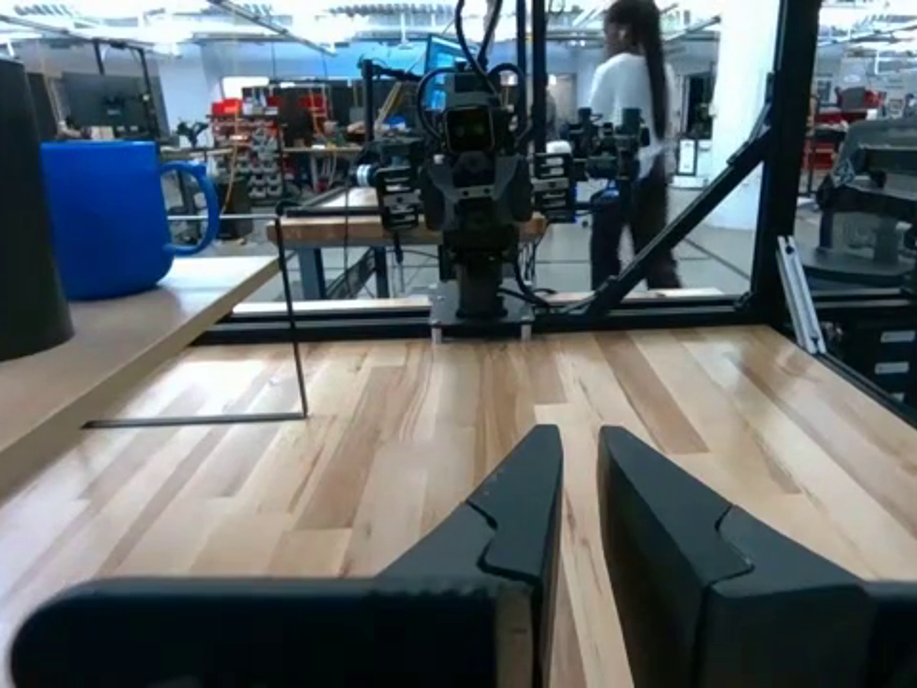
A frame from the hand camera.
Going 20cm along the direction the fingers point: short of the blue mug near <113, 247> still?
yes
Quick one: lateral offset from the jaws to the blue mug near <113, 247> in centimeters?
left: 27.1cm
